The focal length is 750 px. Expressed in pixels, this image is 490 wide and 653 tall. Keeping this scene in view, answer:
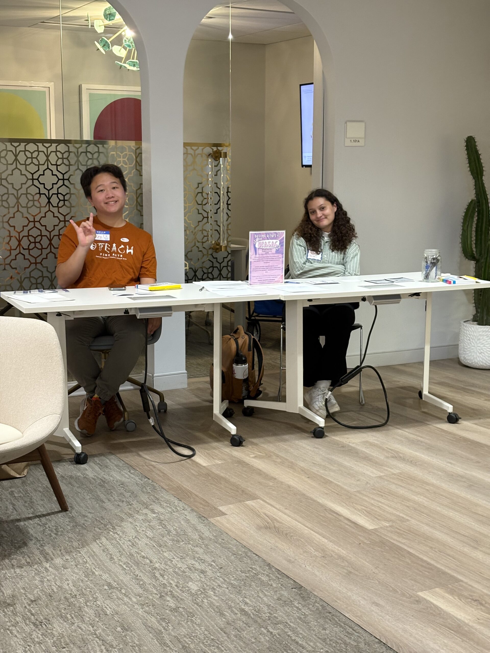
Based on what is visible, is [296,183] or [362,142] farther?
[296,183]

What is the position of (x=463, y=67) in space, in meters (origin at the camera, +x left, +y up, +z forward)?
(-1.56, 1.85, 5.36)

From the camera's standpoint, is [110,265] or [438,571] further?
[110,265]

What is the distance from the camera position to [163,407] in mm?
4262

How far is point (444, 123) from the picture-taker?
17.5ft

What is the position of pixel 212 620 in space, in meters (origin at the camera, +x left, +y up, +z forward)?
(0.09, -0.86, 2.19)

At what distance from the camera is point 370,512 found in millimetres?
2936

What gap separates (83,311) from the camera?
3430mm

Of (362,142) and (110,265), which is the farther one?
(362,142)

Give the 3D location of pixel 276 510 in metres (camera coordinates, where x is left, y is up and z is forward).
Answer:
(-0.12, -0.72, 2.95)

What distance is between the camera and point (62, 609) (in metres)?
2.24

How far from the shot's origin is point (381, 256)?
526 cm

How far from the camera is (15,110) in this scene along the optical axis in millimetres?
4320

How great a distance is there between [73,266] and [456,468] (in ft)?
7.00

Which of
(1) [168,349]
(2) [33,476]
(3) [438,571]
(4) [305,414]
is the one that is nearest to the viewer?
(3) [438,571]

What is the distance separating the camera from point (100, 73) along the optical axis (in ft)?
14.9

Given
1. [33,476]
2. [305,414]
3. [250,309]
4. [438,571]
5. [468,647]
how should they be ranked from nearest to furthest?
[468,647], [438,571], [33,476], [305,414], [250,309]

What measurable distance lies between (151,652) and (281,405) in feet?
7.07

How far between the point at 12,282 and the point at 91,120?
42.9 inches

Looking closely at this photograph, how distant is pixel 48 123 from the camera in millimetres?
4402

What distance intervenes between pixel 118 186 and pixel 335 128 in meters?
1.67

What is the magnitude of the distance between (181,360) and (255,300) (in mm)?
1269

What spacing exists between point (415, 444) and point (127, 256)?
182cm
